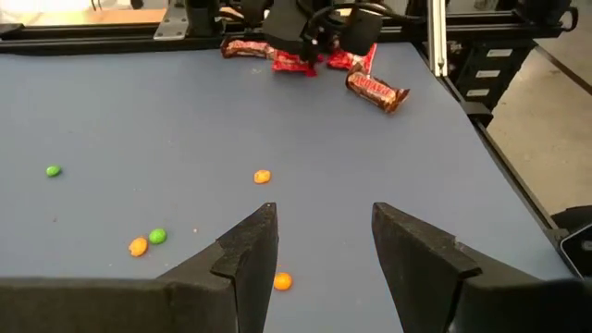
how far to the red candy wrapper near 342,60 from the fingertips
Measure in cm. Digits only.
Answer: 41.1
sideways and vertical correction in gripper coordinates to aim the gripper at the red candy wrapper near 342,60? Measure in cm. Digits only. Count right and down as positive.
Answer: 5.8, -5.6
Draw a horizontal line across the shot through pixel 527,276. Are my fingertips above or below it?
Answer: above
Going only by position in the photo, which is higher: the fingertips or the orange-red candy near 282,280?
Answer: the fingertips
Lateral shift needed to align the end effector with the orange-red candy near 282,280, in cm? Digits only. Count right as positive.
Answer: -2.4
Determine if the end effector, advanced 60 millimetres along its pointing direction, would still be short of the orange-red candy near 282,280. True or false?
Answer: true
